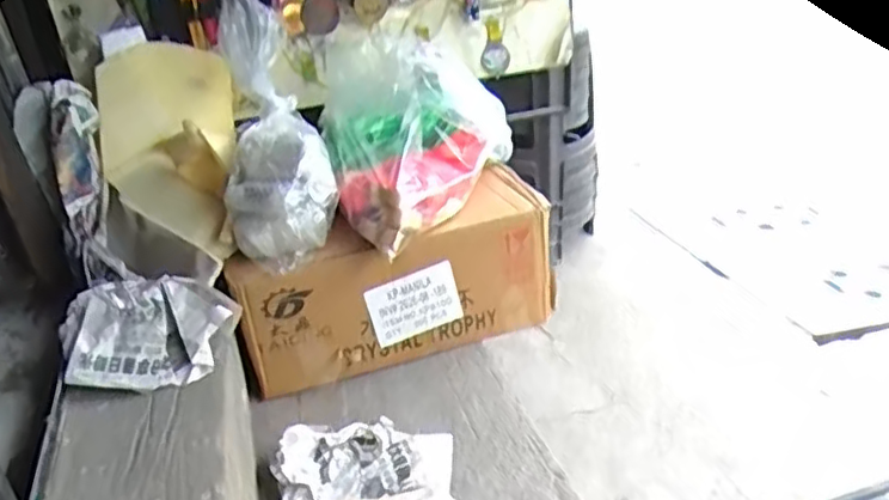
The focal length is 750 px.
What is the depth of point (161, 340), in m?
1.048
